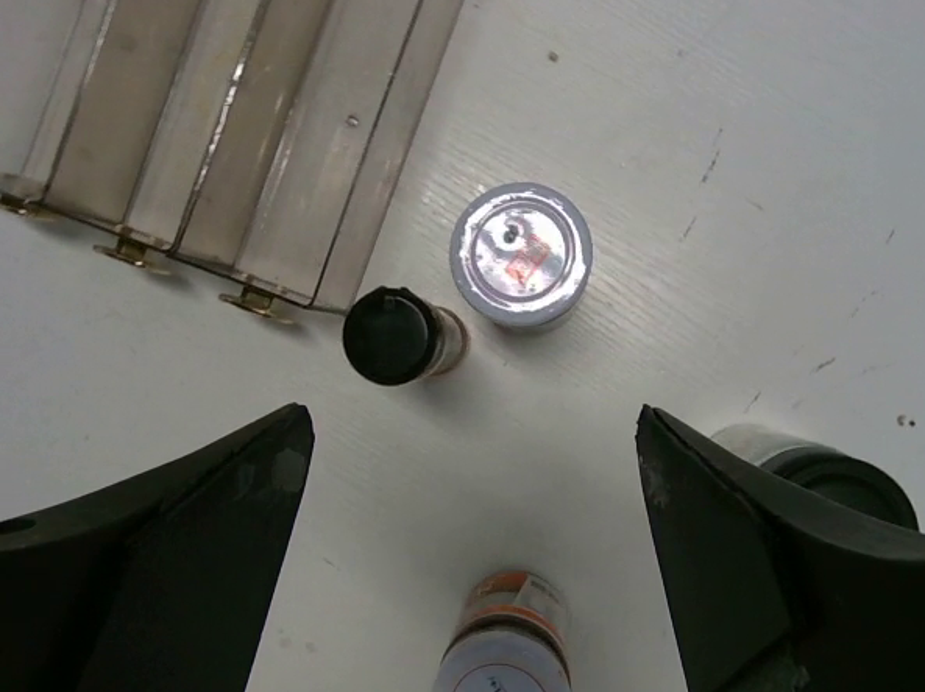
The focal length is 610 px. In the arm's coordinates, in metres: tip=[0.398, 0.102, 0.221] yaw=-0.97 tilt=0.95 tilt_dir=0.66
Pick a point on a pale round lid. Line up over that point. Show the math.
Pale round lid: at (521, 242)
Where the gripper would land: (520, 401)
Gap right in the picture ≈ 0.006 m
Gap up in the picture ≈ 0.069 m
Picture right, in the arm's axes = (cos(yaw), sin(yaw)) = (cos(-0.97), sin(-0.97)) = (0.565, -0.825)
Picture up, in the arm's axes = (-sin(yaw), cos(yaw)) = (0.825, 0.565)
Move = gap right · picture right + gap up · picture up = 0.006 · (0.565, -0.825) + 0.069 · (0.825, 0.565) = (0.060, 0.034) m
Goal = tip + move = (0.398, 0.102) + (0.060, 0.034) = (0.458, 0.136) m
Length of the move = √(0.060² + 0.034²) = 0.069 m
Lined up to begin with (within 0.02 m)? 0.069 ≥ 0.02, so no
